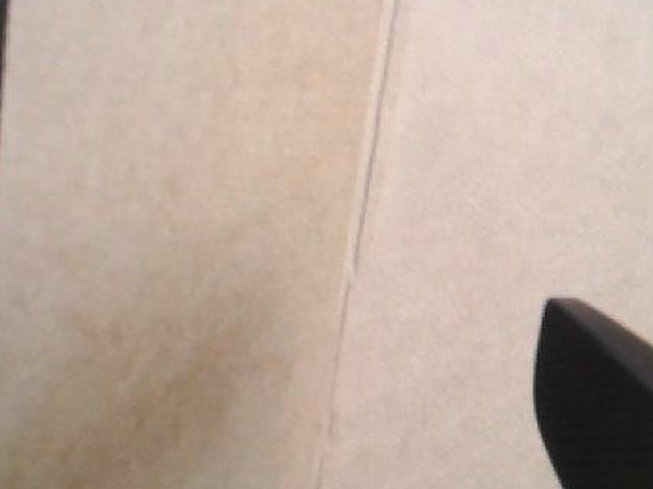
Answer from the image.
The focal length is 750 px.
The camera is separated from the point at (573, 353) by 0.111 m.
Of the point at (342, 454) and the point at (532, 252), the camera is farther from the point at (532, 252).
Measured from the camera, the point at (360, 412) is 0.174 m away.
The point at (465, 275) has a depth from the camera of 0.186 m.
Taking depth into account, the point at (465, 275) and the point at (360, 412) are 0.041 m apart.
The camera is separated from the point at (463, 123) by 0.168 m.
